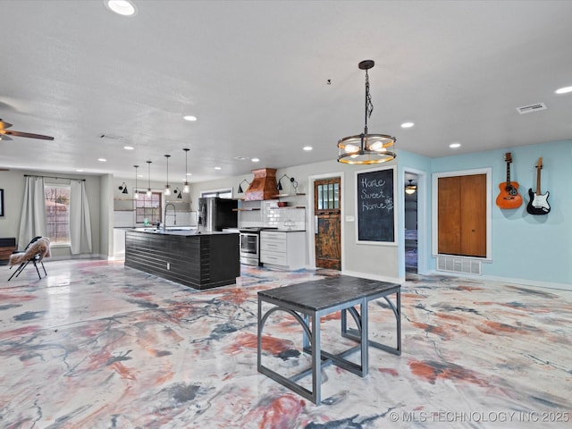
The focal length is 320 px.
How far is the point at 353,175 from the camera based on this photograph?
6426 millimetres

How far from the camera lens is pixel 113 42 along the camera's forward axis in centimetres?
223

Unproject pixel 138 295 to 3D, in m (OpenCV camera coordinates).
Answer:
(-2.21, 1.22, 4.85)

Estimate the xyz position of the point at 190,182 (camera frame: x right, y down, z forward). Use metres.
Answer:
(-3.29, -1.10, 11.16)

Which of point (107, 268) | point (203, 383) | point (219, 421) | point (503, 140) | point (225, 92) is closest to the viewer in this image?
point (219, 421)

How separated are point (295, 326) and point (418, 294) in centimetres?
237

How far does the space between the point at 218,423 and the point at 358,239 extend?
4869 mm

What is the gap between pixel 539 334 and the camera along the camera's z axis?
3.22 metres

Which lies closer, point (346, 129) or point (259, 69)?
point (259, 69)

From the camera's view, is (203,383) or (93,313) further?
(93,313)

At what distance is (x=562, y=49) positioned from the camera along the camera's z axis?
2.34 meters

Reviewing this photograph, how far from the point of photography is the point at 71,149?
5.81 metres

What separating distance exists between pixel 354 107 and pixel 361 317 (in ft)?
7.55

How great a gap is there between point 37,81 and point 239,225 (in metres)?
6.70

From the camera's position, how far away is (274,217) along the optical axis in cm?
812

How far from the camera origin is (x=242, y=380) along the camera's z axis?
233cm

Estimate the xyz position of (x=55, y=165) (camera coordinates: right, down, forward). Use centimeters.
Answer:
(-545, -115, 764)

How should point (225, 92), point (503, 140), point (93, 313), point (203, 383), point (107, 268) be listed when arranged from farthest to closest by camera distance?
point (107, 268)
point (503, 140)
point (93, 313)
point (225, 92)
point (203, 383)

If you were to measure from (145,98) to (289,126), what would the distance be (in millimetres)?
1817

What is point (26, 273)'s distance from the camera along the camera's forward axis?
6.73m

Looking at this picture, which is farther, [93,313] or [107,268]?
[107,268]

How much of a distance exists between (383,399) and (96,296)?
4.40 meters

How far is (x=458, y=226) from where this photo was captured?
630 cm
